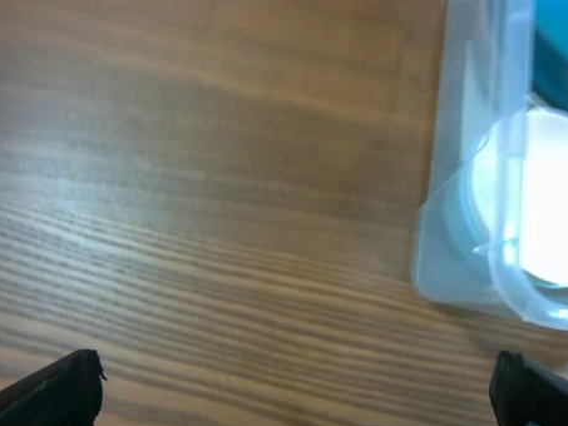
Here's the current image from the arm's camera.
> Tell me how far the end effector's fingertips are from the container at x=469, y=275.
20.8 cm
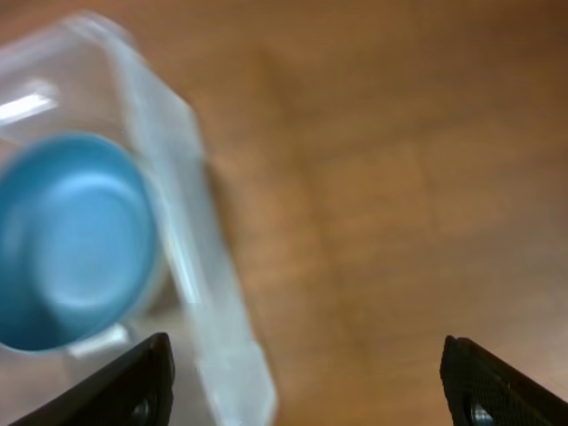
> Tell me how far the end effector's fingertips are from the container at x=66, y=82.
34.4 cm
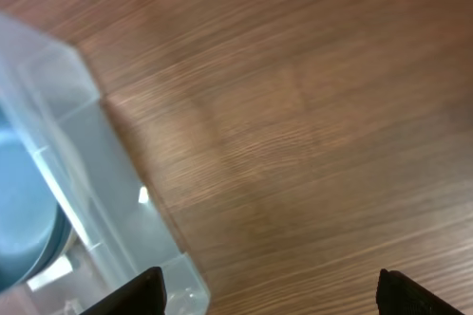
> Tell me how far the end effector's fingertips are from the container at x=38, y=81.
27.9 cm
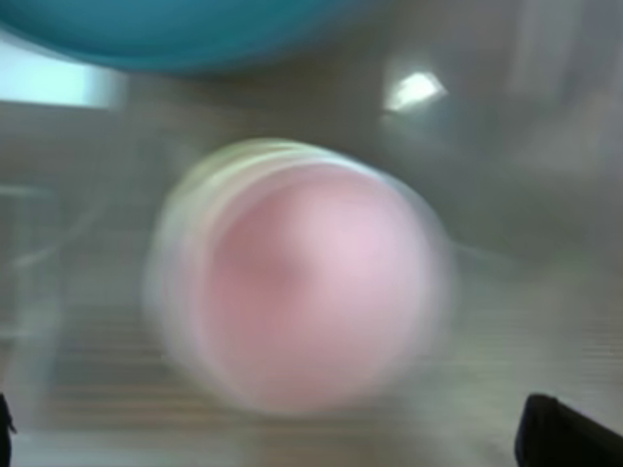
> Tell me how far the end effector's fingertips are from the pink cup.
5.6 cm
